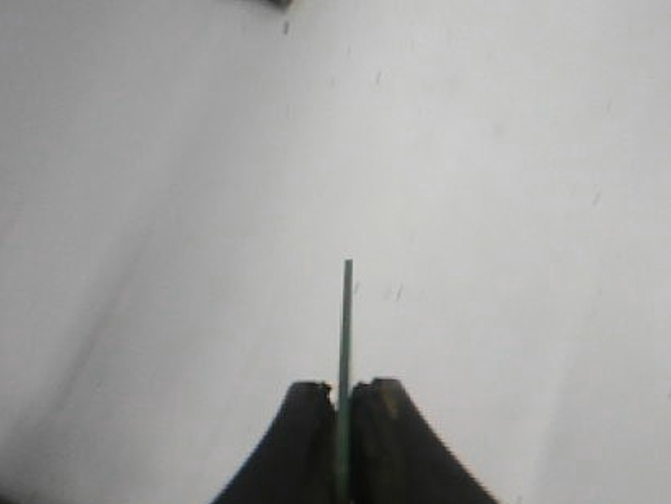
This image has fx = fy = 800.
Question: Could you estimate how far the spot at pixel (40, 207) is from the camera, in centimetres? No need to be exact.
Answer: ~34 cm.

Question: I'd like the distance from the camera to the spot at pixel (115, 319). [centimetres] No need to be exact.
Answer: ~32 cm.

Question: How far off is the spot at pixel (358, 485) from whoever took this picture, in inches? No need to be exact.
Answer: ~4 in.

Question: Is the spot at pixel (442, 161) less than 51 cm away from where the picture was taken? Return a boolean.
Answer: True

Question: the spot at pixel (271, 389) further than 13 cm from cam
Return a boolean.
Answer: True

